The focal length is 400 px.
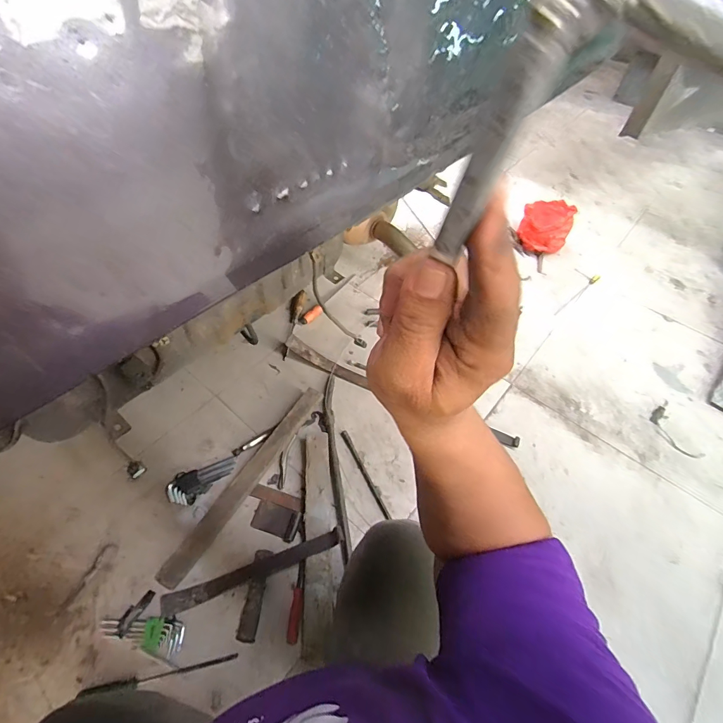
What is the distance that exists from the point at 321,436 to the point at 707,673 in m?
0.862

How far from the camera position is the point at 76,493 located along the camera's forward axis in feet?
2.988

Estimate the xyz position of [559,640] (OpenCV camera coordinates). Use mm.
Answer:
(125, 177, 254)

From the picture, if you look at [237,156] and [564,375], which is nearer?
[237,156]

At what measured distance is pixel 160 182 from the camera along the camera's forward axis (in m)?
0.158

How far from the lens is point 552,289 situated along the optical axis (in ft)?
4.596

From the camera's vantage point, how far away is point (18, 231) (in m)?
0.131

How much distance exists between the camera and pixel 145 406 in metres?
1.021

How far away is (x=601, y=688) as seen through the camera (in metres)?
0.216

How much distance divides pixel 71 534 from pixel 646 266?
1.919 meters

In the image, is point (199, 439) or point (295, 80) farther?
point (199, 439)

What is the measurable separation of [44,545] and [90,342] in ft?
3.080

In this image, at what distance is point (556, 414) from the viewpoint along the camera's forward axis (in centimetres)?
108.6

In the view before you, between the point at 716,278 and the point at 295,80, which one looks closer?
the point at 295,80

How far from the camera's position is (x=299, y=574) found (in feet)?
2.682

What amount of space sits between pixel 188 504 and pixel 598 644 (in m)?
0.857

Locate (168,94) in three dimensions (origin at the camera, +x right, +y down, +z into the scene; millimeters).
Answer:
(-71, -99, 146)

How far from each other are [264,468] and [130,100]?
89.3 cm

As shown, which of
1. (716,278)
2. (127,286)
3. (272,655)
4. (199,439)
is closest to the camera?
(127,286)

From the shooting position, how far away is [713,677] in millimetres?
732

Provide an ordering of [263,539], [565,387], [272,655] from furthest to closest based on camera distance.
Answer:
[565,387] → [263,539] → [272,655]

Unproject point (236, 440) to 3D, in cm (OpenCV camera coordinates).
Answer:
(-31.7, 20.0, 99.4)

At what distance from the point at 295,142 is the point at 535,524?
0.325m
